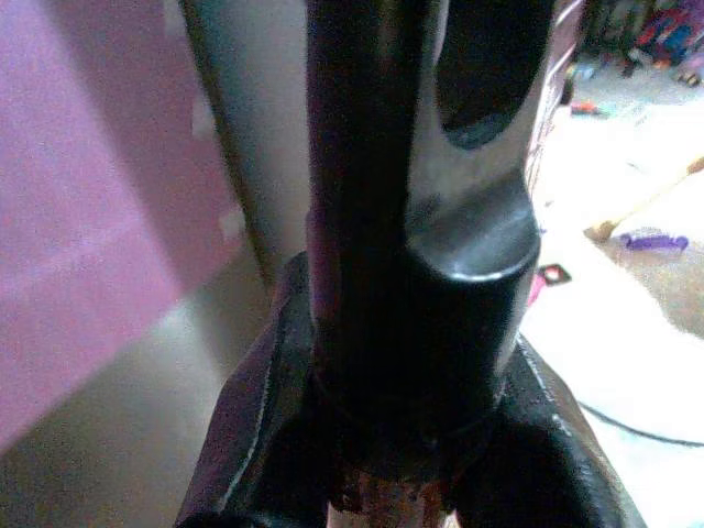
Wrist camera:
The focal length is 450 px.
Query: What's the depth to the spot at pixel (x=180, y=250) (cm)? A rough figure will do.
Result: 53 cm
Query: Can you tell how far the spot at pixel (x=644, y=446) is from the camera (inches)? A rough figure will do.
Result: 33 in
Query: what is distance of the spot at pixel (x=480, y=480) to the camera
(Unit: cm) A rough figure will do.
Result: 6 cm
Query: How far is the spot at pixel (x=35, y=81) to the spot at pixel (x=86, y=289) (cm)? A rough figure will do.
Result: 19 cm
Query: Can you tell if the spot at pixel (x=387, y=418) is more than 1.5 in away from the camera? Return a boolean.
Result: True
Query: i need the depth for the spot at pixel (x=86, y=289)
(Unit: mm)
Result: 435 mm
